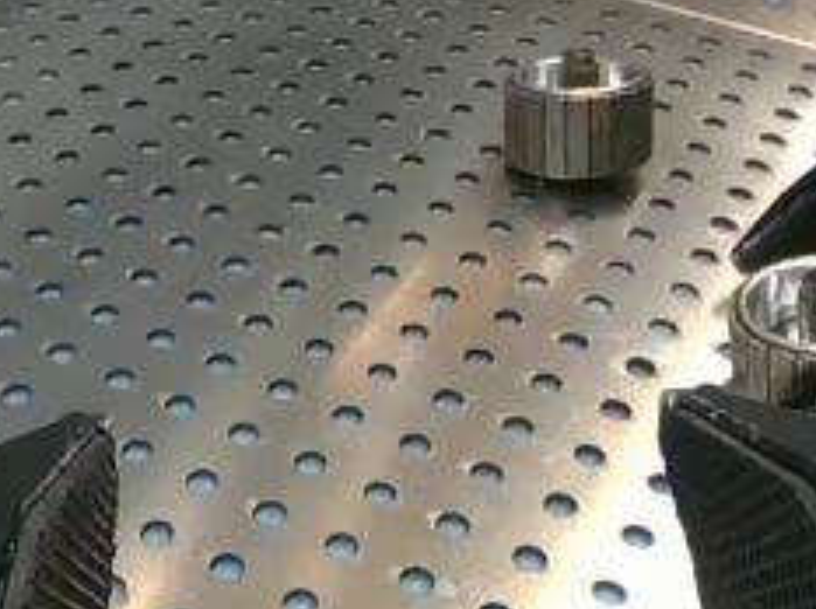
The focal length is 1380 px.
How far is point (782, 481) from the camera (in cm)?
8.4
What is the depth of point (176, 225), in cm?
32.6
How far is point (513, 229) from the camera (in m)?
0.323
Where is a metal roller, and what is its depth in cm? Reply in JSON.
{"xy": [583, 110], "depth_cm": 32.1}
